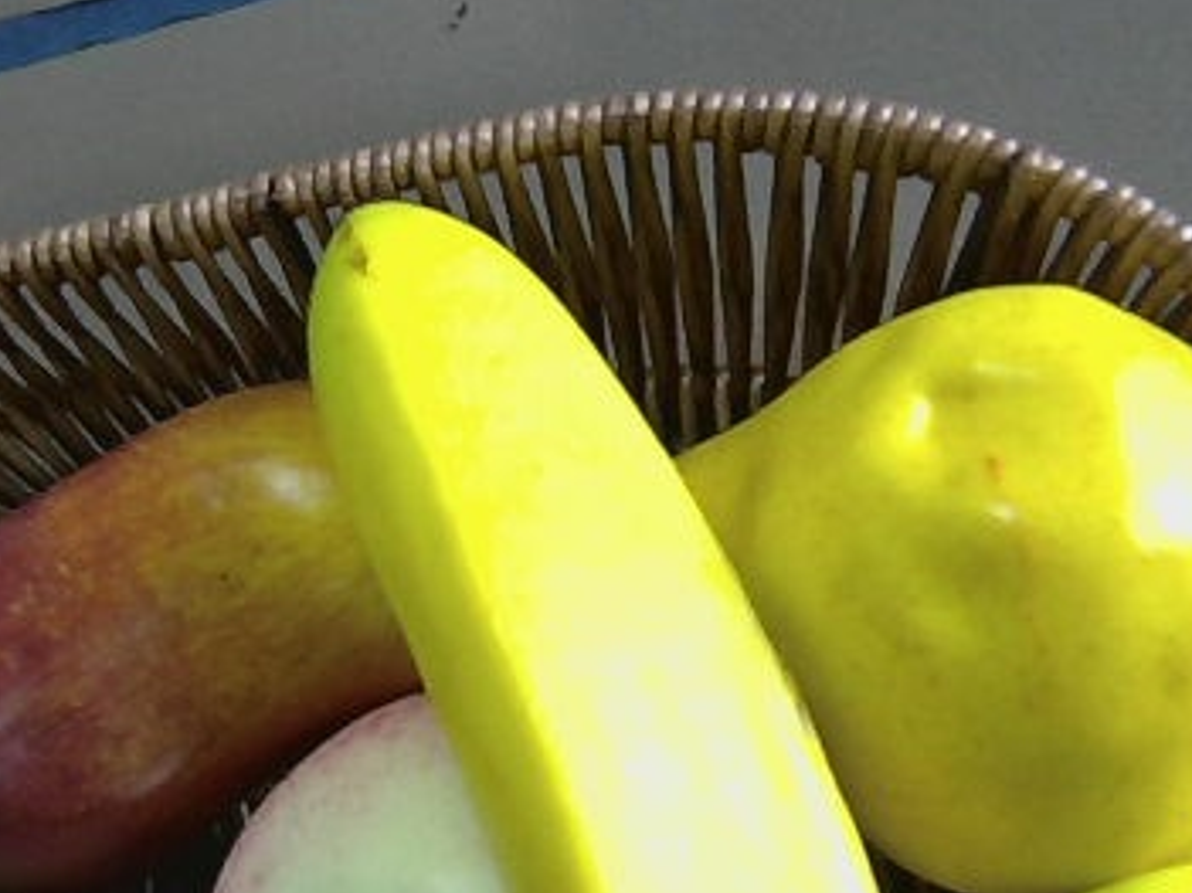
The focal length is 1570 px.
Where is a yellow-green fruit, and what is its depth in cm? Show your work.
Position in the image: (996, 524)
Opposite edges: (904, 316), (1171, 850)
Span in the image = √((1171 − 904)² + (850 − 316)²) = 597 px
Real span ≈ 7.0 cm
Depth = focal length × real span / span in the image = 1570 × 7.0 / 597 = 18.4 cm
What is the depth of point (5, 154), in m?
0.298
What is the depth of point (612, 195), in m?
0.232
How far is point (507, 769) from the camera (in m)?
0.172
